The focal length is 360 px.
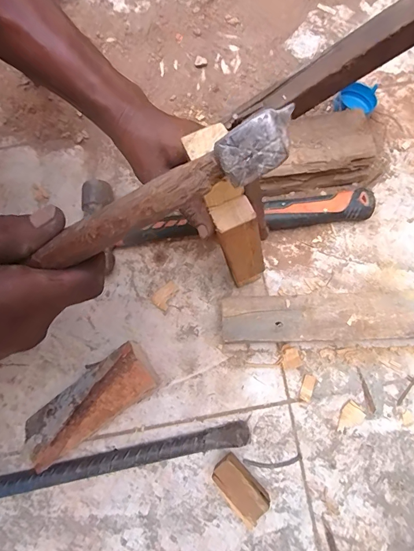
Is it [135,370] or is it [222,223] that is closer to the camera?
[222,223]

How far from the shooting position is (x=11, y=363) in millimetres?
454

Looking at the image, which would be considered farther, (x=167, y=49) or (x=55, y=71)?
(x=167, y=49)

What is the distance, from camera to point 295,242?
466mm

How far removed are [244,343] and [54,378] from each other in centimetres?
23.3

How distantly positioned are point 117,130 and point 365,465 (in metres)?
0.434

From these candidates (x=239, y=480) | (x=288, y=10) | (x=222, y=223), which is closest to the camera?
(x=222, y=223)

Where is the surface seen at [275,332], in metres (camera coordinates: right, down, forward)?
(0.079, 0.065, 0.404)

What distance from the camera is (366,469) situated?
0.393 meters

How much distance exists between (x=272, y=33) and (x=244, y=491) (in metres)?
0.609

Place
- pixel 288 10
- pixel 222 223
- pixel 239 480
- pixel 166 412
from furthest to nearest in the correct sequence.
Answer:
1. pixel 288 10
2. pixel 166 412
3. pixel 239 480
4. pixel 222 223

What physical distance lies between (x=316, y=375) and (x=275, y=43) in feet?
1.563

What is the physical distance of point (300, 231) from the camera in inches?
18.42

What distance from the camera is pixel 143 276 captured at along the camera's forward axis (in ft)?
1.544

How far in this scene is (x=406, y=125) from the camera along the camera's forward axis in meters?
0.493

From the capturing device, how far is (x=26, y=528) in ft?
1.333

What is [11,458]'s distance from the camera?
1.395 feet

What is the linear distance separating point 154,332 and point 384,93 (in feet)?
1.513

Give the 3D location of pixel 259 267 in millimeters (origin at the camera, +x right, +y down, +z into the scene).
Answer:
(55, -7, 371)

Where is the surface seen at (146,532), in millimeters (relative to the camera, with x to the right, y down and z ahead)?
(-65, 284, 396)

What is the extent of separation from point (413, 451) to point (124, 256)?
1.370ft

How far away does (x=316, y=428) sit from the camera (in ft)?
1.342

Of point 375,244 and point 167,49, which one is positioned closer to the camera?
point 375,244
